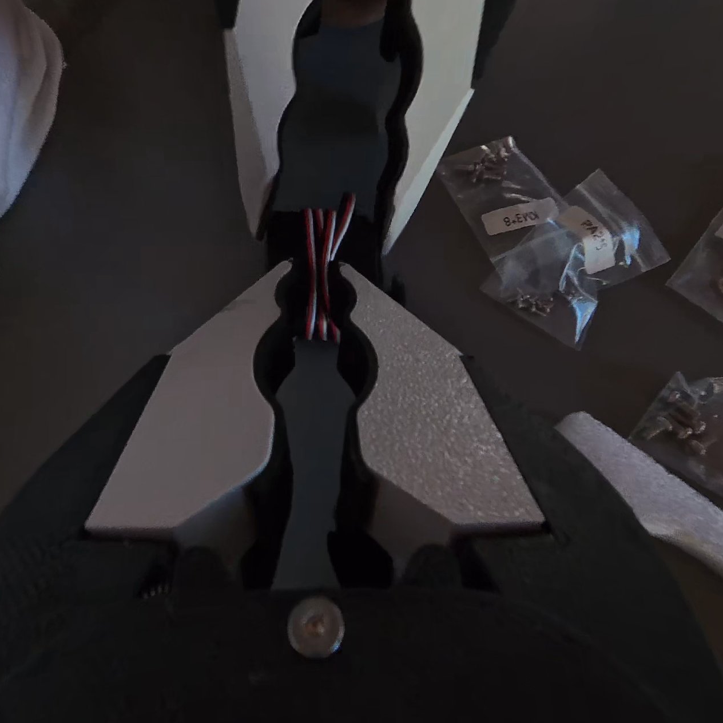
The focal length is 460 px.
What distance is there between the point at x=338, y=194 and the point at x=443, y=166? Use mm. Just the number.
47

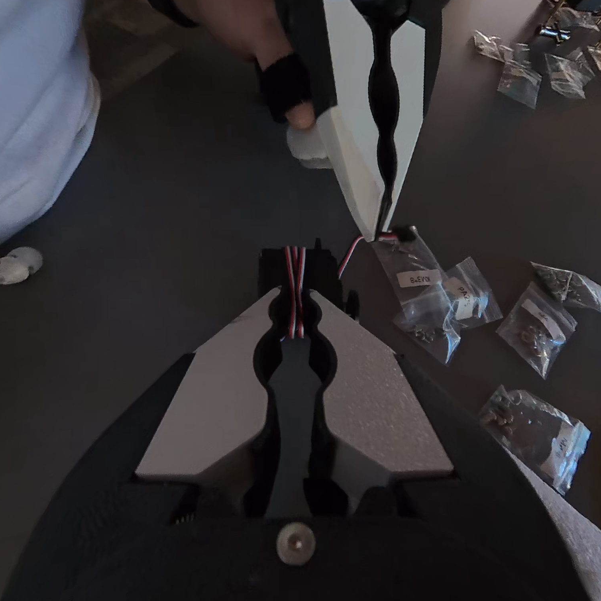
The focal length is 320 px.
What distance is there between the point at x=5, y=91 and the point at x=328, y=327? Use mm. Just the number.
150

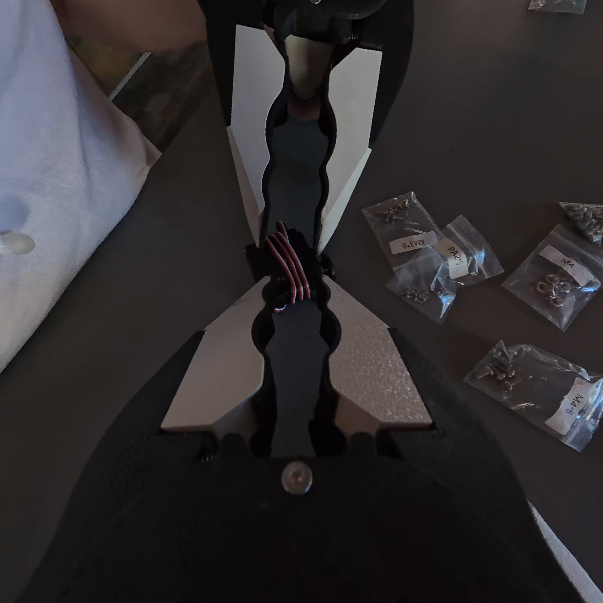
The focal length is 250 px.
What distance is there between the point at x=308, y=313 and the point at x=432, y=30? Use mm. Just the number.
283

